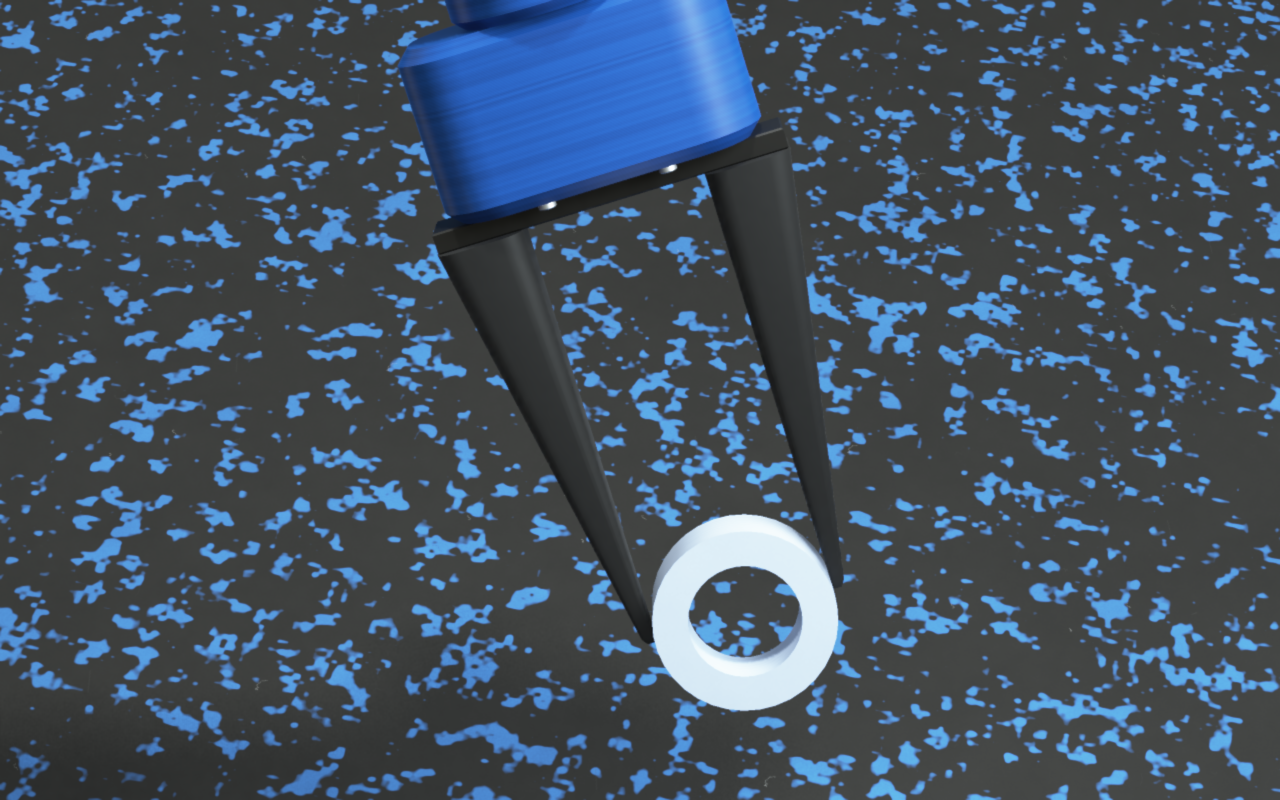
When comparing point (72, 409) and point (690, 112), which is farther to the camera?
point (72, 409)

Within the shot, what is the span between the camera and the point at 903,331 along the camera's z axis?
59.58 inches

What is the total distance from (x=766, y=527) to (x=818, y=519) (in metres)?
0.015

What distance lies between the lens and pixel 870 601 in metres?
1.387

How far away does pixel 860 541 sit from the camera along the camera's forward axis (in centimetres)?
141.3

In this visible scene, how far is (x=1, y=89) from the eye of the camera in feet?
5.268

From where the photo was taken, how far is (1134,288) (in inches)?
60.82

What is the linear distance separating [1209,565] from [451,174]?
1.707 ft

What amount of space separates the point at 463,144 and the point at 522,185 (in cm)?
1.9

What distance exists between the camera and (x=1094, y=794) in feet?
4.319

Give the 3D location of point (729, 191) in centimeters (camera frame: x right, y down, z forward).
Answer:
(2.4, -5.6, 99.1)

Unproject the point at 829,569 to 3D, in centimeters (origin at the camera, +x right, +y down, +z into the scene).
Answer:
(5.3, 4.7, 102.4)

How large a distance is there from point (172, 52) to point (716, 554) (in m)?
0.687

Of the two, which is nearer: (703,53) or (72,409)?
(703,53)

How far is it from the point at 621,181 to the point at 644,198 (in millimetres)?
579

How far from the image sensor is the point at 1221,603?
1398 millimetres

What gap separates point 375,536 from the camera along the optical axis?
1.399 m

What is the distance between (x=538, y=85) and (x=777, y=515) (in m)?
0.469

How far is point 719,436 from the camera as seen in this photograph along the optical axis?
1455 mm

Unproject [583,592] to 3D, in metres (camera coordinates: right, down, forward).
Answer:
(-0.021, 0.072, 1.382)
